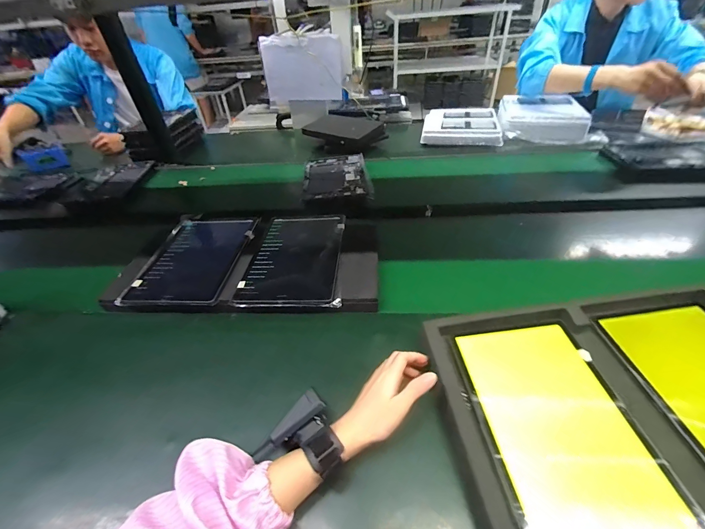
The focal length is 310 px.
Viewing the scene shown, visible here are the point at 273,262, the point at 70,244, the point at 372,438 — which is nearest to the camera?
the point at 372,438

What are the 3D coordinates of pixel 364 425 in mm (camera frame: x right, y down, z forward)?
(13, 173, 333)

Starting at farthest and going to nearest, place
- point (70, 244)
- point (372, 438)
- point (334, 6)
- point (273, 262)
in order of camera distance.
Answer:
point (334, 6)
point (70, 244)
point (273, 262)
point (372, 438)

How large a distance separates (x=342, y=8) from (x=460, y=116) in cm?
60.0

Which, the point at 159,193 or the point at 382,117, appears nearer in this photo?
the point at 159,193

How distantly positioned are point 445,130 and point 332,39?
1.718ft

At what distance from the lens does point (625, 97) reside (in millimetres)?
1136

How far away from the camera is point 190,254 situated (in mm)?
606

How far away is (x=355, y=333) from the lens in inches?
21.35

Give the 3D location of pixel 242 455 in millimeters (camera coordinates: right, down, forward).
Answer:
(-114, 197, 322)

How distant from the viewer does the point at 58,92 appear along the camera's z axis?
1207mm

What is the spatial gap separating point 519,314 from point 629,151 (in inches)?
30.05

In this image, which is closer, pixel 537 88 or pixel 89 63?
pixel 537 88

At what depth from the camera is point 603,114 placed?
1.183 metres

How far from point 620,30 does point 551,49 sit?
9.93 inches

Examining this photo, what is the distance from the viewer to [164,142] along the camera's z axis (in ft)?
3.443

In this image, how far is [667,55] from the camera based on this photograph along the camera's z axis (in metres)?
0.987

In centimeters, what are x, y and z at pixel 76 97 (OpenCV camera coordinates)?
(-115.2, -69.7, 129.8)

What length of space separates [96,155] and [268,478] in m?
1.432

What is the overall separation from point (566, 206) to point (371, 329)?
1.823 ft

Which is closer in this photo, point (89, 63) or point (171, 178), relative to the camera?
point (171, 178)

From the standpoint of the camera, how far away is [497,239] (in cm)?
70.6

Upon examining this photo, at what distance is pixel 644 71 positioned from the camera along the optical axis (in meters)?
0.792
